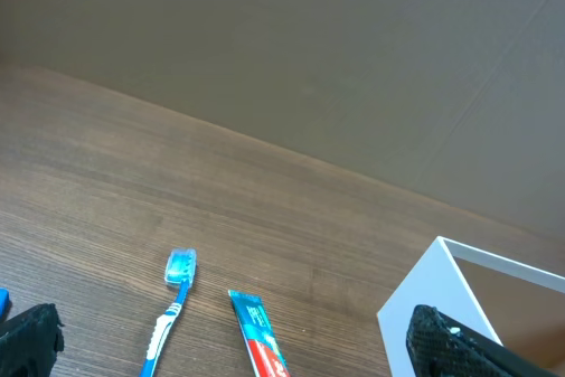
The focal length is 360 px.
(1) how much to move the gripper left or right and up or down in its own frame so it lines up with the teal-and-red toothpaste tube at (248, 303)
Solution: Move 1.1 cm right and 13.9 cm down.
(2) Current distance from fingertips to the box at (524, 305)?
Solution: About 34.1 cm straight-line.
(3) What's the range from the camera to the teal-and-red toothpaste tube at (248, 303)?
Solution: Roughly 29.7 cm from the viewpoint.
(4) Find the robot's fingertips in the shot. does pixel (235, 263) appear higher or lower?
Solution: In the shot, pixel (235, 263) appears higher than the robot's fingertips.
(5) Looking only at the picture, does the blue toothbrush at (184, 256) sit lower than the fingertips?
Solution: No.
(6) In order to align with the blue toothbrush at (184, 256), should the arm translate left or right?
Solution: Easy: left.
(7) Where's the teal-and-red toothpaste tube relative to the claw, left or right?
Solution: Right.
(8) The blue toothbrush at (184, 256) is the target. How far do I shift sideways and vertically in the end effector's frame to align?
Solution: It's 4.4 cm left and 11.6 cm down.
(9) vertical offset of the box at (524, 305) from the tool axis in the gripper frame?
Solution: Move 15.3 cm down.
